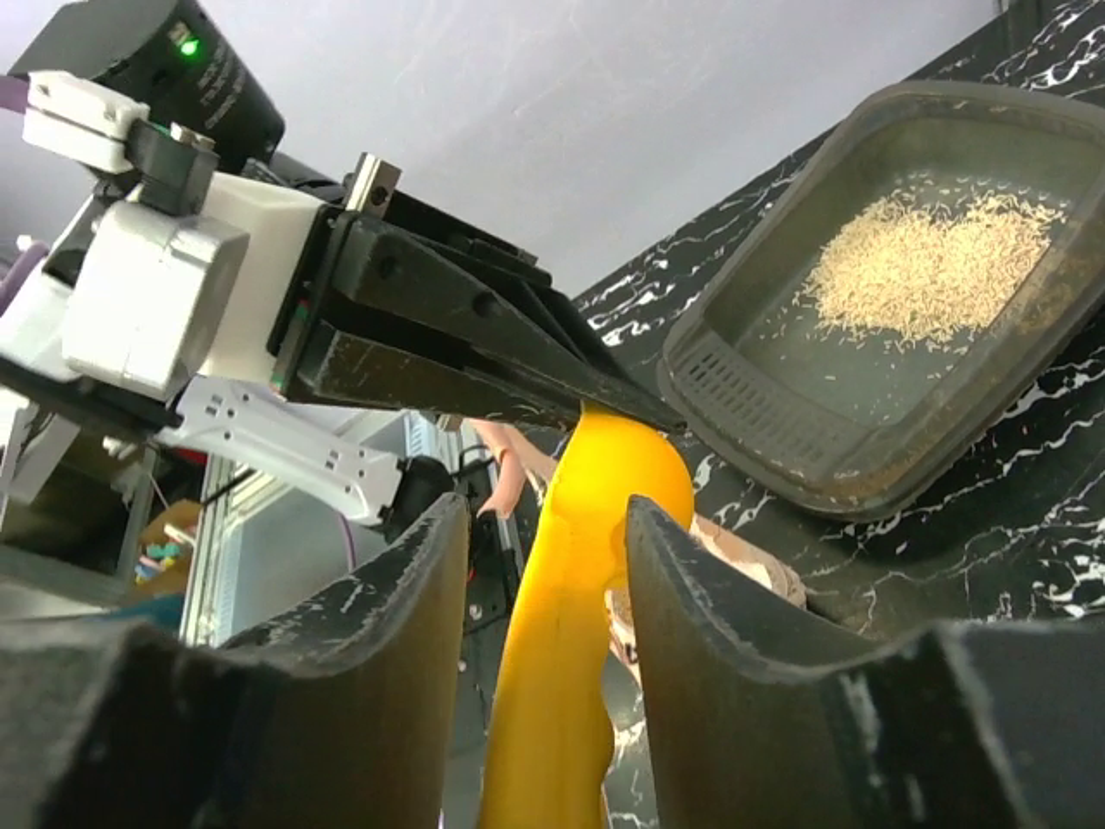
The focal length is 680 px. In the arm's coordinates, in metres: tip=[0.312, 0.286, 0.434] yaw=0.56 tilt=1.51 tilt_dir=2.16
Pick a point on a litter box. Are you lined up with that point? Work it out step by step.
Litter box: pixel (846, 423)
Spot straight below the gripper: (895, 773)
Offset right in the image ~ 0.042 m, ignoring height (the point only appears left of the landing spot because of the viewpoint)
Offset up in the image ~ 0.212 m
Image right, in the arm's axes = (cos(yaw), sin(yaw)) = (cos(0.56), sin(0.56)) = (0.847, 0.531)
Image up, in the arm's axes = (-sin(yaw), cos(yaw)) = (-0.531, 0.847)
Move = offset right * image right + offset up * image up = 0.042 * (0.847, 0.531) + 0.212 * (-0.531, 0.847) = (-0.077, 0.202) m
New position = tip + move = (0.312, 0.286) + (-0.077, 0.202) = (0.235, 0.488) m
Distance to move = sqrt((-0.077)**2 + 0.202**2) = 0.216 m
Lined up (within 0.02 m)? 0.216 >= 0.02, so no
